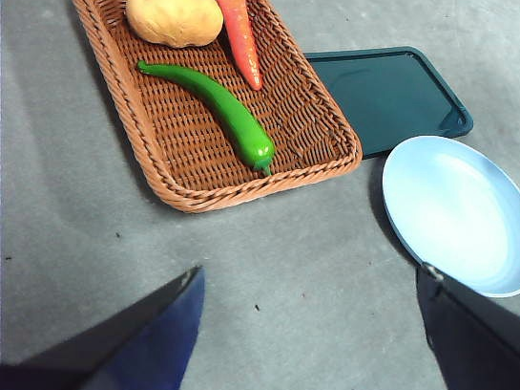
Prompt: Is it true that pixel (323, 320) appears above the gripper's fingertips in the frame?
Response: No.

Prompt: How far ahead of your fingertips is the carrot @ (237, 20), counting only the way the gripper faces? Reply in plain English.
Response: The remaining forward travel before the fingers are even with the carrot @ (237, 20) is 37.3 centimetres.

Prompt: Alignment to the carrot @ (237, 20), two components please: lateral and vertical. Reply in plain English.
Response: Along its own axes, the gripper should go toward the carrot @ (237, 20) by 7.9 centimetres left and 7.9 centimetres up.

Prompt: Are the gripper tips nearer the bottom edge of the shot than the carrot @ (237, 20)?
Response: Yes.

